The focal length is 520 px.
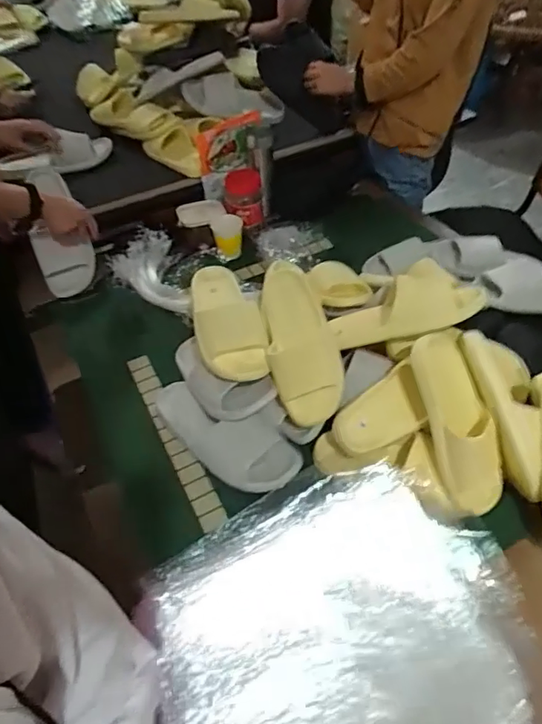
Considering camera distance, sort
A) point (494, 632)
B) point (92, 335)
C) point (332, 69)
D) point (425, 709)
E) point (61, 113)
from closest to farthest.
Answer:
1. point (425, 709)
2. point (494, 632)
3. point (92, 335)
4. point (332, 69)
5. point (61, 113)

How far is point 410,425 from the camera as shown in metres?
0.762

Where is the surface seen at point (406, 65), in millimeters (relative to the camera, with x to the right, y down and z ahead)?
(290, -632, 1104)

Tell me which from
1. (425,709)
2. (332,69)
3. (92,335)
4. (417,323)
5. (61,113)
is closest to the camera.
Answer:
(425,709)

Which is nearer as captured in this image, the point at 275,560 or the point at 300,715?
the point at 300,715

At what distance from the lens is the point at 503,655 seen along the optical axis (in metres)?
0.625

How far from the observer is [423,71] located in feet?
3.629

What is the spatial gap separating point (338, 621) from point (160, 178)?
99.1cm

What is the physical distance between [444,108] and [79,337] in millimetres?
928

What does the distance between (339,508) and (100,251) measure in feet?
2.588

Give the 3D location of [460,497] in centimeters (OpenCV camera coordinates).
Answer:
(26.7, 19.1, 72.7)

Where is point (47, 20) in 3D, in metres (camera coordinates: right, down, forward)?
(-0.713, -1.086, 1.645)

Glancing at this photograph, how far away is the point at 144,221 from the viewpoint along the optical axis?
1178 mm

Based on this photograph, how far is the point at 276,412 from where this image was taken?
82.6 cm

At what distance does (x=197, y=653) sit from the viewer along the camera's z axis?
620mm

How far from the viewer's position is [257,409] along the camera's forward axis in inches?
30.71

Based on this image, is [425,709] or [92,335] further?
[92,335]

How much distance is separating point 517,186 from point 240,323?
1887 mm

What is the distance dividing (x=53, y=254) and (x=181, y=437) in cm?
49.3

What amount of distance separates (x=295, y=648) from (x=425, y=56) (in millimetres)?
1129

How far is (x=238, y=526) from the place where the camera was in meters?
0.720

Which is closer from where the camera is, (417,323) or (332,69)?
(417,323)

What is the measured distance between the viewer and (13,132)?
1109 millimetres
